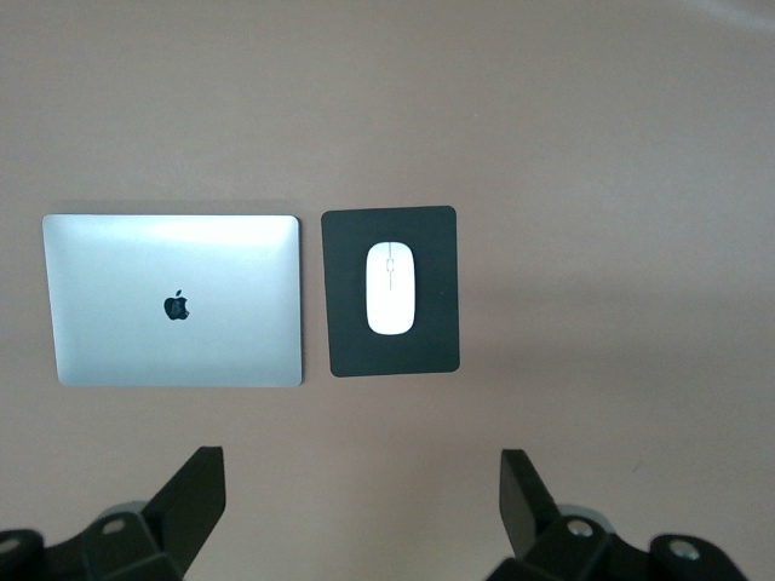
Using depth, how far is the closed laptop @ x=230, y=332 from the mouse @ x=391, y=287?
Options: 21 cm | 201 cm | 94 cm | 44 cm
21 cm

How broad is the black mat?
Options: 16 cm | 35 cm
16 cm

